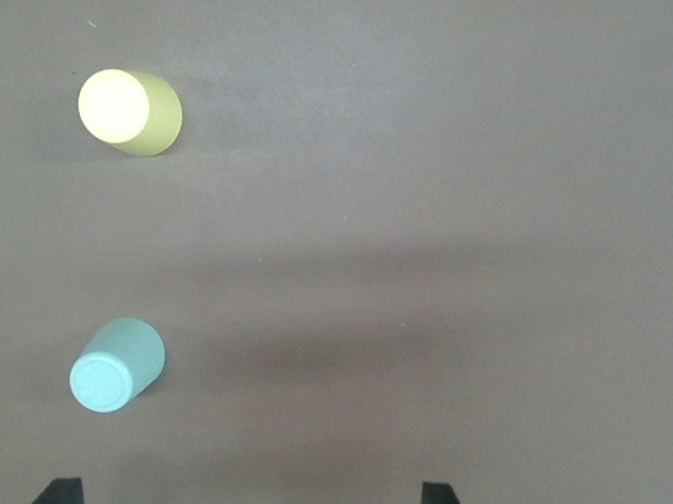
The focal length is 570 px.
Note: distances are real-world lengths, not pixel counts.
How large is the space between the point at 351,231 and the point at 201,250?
0.479ft

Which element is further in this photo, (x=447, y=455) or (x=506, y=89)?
(x=447, y=455)

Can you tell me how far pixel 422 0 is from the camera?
1.729ft

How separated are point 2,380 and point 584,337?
1.956 ft

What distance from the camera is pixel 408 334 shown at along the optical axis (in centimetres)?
57.4

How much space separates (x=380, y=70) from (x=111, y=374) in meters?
0.362

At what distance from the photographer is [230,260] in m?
0.554

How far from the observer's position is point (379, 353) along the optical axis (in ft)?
1.890

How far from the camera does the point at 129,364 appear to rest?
484 millimetres

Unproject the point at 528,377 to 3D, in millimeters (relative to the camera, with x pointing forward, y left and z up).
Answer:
(588, -194, -128)

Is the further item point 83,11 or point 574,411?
point 574,411

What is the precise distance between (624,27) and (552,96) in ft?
0.276

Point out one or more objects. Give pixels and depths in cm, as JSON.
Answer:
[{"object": "yellow cup", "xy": [127, 111], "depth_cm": 44.8}, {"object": "grey-green cup", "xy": [116, 365], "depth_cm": 47.4}]

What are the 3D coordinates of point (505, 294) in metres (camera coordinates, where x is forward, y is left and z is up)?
(0.573, -0.165, -0.043)

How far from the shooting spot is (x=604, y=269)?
57.4 cm

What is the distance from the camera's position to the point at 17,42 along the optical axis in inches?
20.19

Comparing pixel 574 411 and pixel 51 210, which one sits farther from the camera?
pixel 574 411

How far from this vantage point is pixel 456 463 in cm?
59.9
